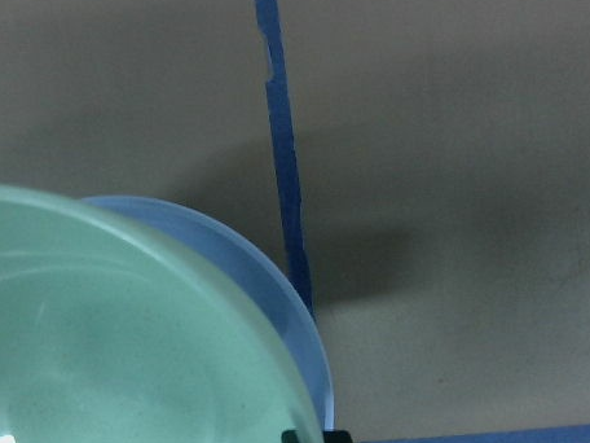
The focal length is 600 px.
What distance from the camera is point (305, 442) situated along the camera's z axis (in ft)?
0.467

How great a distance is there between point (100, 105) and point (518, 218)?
18.4 cm

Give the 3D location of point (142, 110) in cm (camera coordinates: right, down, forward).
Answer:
(-6.5, -4.7, 25.6)

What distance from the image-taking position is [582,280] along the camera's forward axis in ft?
0.850

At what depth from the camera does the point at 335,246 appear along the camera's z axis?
0.258m

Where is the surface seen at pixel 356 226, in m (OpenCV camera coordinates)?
(0.026, 0.002, 0.257)

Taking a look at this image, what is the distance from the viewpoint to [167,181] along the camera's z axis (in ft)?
0.845

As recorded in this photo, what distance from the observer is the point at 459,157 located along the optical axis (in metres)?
0.253

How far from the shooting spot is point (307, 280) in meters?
0.262

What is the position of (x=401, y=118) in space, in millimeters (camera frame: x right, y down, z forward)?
(44, -43, 252)

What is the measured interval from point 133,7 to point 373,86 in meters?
0.106

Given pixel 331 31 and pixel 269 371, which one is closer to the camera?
pixel 269 371

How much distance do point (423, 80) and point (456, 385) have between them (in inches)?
5.17

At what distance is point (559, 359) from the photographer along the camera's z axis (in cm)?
26.1

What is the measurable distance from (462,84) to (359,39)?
46 millimetres

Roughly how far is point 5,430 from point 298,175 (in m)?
0.146

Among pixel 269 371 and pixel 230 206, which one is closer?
pixel 269 371

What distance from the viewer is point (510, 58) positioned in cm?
24.9

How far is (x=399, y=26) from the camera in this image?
24.9 cm

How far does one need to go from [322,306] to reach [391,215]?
49mm
